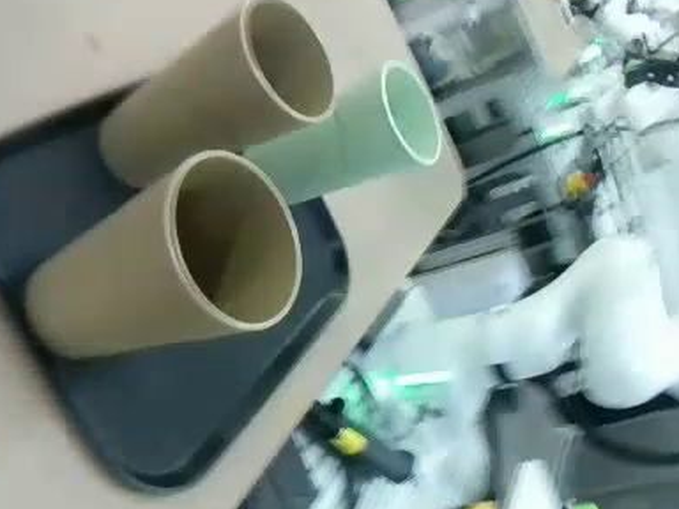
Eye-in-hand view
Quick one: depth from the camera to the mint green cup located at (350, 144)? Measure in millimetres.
Looks like 467 millimetres.
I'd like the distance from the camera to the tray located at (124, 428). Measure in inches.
Around 15.1 inches.
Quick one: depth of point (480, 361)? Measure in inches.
Point (480, 361) sits about 31.7 inches away.
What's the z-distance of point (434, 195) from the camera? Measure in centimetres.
Its depth is about 89.6 centimetres.
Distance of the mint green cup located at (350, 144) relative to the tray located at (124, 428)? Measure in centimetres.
Estimated: 25.3 centimetres.
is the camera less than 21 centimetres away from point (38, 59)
No
